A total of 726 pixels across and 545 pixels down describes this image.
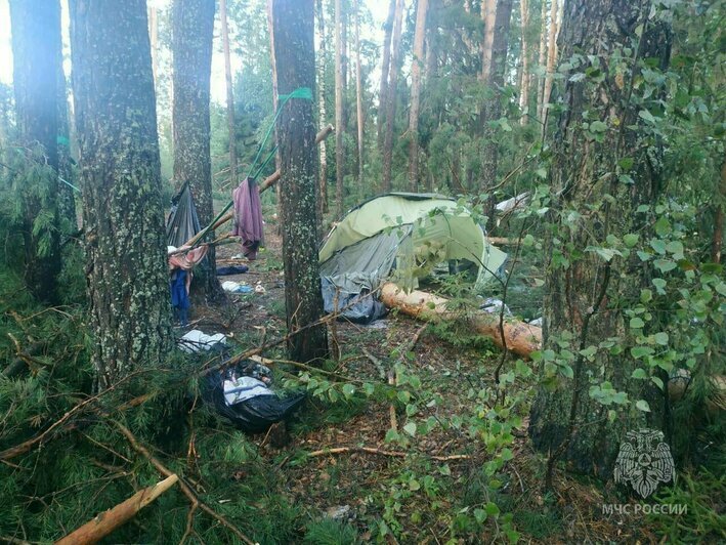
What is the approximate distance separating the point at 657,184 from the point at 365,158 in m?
15.6

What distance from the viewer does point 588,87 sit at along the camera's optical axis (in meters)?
2.38

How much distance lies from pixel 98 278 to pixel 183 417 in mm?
930

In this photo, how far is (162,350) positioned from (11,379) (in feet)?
2.48

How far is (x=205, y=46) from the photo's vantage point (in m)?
5.95

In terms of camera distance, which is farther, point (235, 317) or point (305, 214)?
point (235, 317)

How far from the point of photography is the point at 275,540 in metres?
2.36

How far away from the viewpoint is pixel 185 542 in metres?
2.06

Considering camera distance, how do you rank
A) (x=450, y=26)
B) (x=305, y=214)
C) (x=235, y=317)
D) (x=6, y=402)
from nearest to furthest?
(x=6, y=402)
(x=305, y=214)
(x=235, y=317)
(x=450, y=26)

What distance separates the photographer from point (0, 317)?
11.1ft

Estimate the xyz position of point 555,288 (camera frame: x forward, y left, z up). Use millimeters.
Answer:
(2602, -1045, -86)

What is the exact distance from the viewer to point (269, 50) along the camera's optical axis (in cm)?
1697

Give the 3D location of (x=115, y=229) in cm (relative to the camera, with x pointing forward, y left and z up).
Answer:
(265, 137, 24)

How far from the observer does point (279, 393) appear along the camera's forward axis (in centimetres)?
330

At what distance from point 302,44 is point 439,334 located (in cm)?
323

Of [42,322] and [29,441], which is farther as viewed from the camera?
[42,322]

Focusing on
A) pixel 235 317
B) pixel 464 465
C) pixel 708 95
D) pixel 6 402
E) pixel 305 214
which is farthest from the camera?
pixel 235 317

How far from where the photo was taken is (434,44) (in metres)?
12.7

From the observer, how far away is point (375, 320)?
6285mm

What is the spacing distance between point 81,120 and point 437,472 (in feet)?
9.48

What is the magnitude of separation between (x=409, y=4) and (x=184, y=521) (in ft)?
53.5

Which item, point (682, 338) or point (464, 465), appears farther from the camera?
point (464, 465)

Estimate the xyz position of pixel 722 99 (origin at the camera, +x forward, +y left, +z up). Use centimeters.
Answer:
(212, -159, 76)
